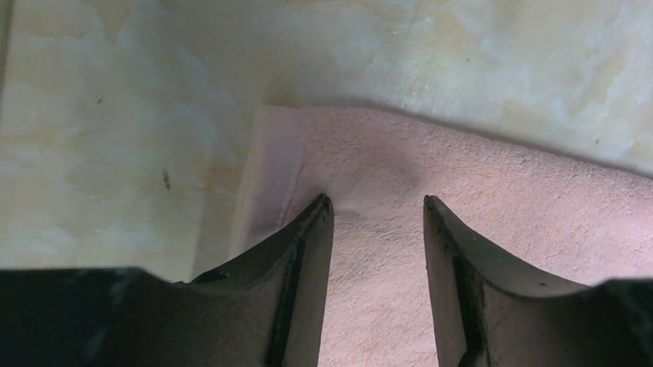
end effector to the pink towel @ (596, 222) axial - 0.024 m
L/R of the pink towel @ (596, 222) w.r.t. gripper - Right
